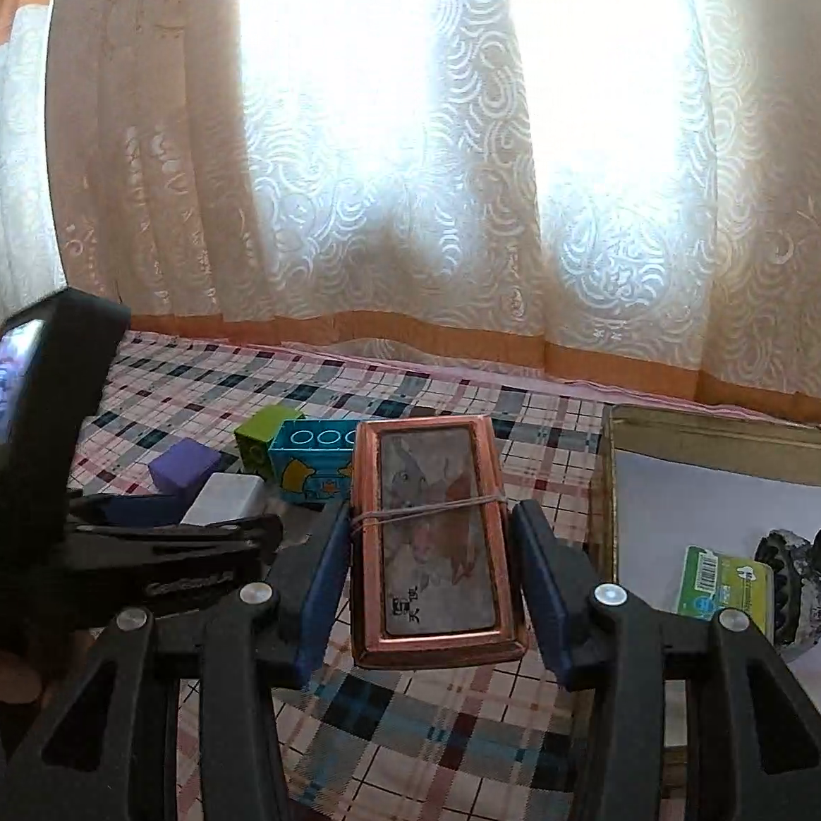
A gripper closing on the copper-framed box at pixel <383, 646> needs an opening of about 1.5 in.
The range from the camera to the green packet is 5.7 in.
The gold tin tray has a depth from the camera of 8.7 in.
